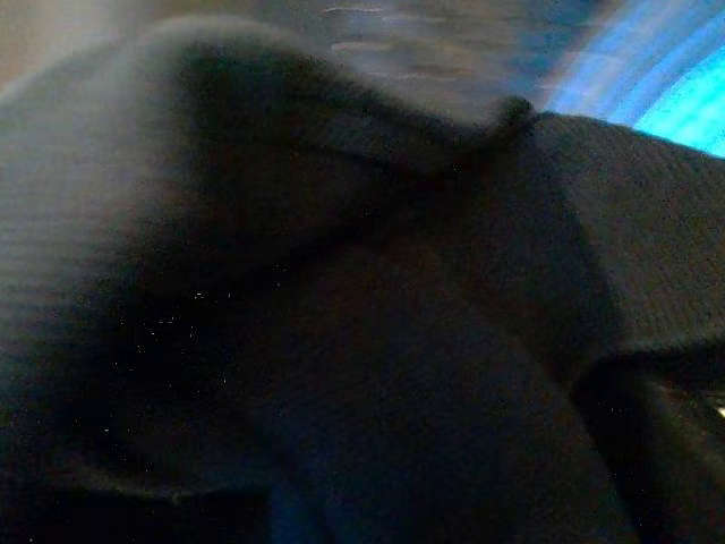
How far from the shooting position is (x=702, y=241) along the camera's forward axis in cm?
6.0

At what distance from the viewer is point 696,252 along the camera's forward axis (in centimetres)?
6.1

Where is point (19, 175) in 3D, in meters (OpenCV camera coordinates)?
(-0.059, -0.016, 0.078)

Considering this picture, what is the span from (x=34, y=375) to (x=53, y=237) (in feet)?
0.049

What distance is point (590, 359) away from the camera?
0.065 metres

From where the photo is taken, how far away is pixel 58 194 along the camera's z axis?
0.075 metres

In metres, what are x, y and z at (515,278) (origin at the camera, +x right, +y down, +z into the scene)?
(0.023, 0.001, 0.069)

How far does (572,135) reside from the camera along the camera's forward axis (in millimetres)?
70

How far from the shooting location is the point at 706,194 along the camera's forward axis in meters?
0.064

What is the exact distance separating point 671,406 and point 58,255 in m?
0.074

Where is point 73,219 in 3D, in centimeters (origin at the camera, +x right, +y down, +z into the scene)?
(-4.5, -0.8, 7.2)

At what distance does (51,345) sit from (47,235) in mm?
13

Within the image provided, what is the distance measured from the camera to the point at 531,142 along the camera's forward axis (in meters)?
0.074

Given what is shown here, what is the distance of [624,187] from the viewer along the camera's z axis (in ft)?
0.225

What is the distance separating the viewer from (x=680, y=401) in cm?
6.1
